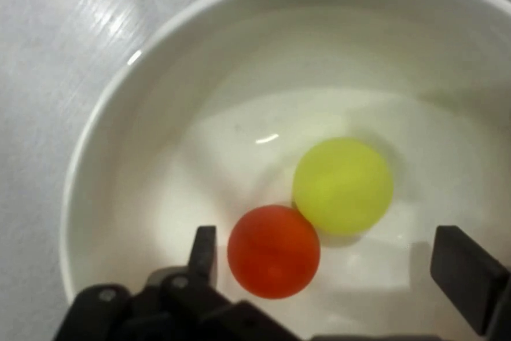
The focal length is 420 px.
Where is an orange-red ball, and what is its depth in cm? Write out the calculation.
Location: (272, 252)
Edges: (273, 205), (273, 299)
Size in the image = 299 - 205 = 94 px
Real size ≈ 3.9 cm
Distance = focal length · real size / size in the image = 420 · 3.9 / 94 = 17.4 cm
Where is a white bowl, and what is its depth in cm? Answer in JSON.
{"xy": [130, 87], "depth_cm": 13.4}
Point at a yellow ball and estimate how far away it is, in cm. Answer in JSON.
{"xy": [344, 186], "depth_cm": 16.3}
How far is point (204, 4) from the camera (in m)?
0.12
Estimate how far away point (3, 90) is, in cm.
20.5
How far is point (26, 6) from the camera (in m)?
0.20
